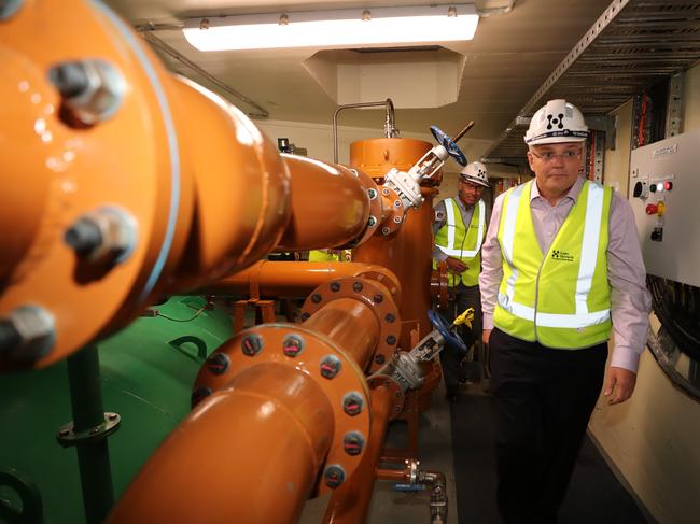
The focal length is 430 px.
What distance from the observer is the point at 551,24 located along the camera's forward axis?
2.05 meters

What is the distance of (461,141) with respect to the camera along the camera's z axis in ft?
15.8

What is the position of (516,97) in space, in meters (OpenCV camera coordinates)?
(1.24, -1.23, 3.23)

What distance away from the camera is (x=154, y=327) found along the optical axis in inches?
84.3

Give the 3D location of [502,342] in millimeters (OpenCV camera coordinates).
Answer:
(604, 320, 1715)

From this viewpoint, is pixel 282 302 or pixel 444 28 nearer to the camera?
pixel 444 28

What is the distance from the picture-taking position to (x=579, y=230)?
1521mm

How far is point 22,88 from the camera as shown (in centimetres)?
25

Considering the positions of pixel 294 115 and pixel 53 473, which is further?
pixel 294 115

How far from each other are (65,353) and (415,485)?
1748 mm

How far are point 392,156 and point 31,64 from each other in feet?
6.85

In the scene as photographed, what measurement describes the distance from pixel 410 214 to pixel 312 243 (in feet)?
5.78

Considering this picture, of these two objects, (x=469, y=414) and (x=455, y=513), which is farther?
(x=469, y=414)

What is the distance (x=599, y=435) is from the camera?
2553 mm

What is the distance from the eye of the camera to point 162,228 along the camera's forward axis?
0.27 meters

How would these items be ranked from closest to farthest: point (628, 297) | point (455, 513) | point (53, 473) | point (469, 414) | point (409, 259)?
1. point (53, 473)
2. point (628, 297)
3. point (455, 513)
4. point (409, 259)
5. point (469, 414)

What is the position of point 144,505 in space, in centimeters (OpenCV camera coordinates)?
(-19, 23, 41)

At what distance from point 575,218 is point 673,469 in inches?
45.8

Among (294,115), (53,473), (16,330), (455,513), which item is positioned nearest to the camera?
(16,330)

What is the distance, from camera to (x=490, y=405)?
3084 millimetres

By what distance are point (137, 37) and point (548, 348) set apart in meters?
1.63

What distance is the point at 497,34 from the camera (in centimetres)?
220

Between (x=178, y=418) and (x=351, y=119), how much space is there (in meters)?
3.42
